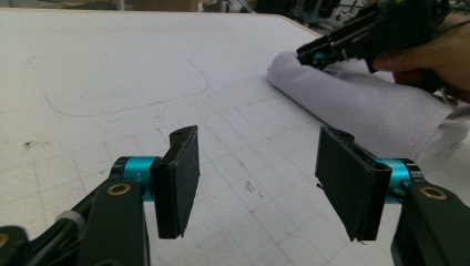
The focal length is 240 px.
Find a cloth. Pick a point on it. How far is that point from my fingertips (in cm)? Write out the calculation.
Where the fingertips would meet: at (255, 148), depth ≈ 11.4 cm
Cloth: at (394, 115), depth ≈ 20.3 cm
Forward = object depth - fingertip depth = 20.3 - 11.4 = 8.9 cm
Right of the fingertips ≈ 12.5 cm
Down from the fingertips ≈ -2.2 cm
Total distance = sqrt(forward^2 + right^2 + down^2) = sqrt(8.9^2 + 12.5^2 + (-2.2)^2) = 15.5 cm
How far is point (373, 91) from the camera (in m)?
0.222
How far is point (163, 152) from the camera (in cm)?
17.4
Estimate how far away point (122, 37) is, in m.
0.299
